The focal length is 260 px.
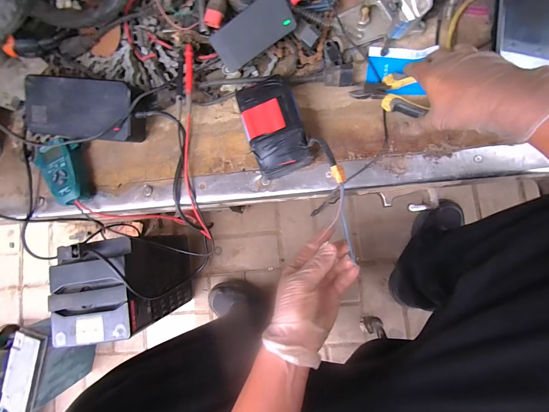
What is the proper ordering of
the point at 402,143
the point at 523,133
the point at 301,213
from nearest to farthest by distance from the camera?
the point at 523,133, the point at 402,143, the point at 301,213

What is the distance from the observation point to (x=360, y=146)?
1.255ft

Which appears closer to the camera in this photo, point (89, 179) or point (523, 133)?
point (523, 133)

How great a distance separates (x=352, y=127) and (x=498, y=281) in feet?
0.863

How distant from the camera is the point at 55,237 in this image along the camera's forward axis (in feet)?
2.546

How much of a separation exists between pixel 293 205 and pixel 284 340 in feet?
1.456

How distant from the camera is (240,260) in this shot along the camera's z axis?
704mm

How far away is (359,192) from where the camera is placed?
421 millimetres

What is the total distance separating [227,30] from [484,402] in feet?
1.730

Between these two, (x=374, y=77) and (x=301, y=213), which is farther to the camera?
(x=301, y=213)

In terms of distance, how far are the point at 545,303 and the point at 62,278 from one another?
2.262 ft

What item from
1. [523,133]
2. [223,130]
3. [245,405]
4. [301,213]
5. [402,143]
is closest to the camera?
[523,133]

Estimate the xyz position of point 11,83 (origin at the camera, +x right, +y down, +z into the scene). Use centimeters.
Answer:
(-44.0, -20.4, 42.9)

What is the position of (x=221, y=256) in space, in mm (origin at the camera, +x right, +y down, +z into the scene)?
(-146, 138, 708)

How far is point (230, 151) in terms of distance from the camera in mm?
407

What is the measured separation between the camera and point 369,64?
0.392m

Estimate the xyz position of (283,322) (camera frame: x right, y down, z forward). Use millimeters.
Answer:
(10, 124, 276)

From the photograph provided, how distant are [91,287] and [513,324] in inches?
24.43

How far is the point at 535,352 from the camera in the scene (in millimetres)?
246

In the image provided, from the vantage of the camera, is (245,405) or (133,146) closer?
(245,405)

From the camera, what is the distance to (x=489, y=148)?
35.8 cm

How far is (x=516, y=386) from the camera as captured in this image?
25.0cm

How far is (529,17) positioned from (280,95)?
0.318 meters
